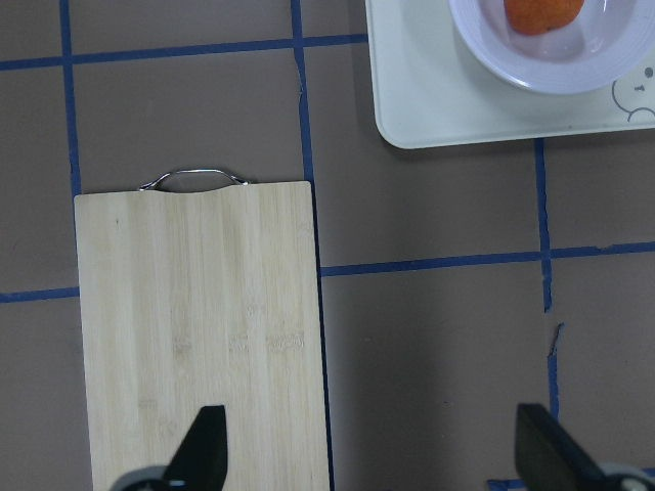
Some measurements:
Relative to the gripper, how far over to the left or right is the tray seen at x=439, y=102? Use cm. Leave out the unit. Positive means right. 9.8
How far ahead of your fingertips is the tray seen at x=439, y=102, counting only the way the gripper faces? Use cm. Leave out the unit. 35.4
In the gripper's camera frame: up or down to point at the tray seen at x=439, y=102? up
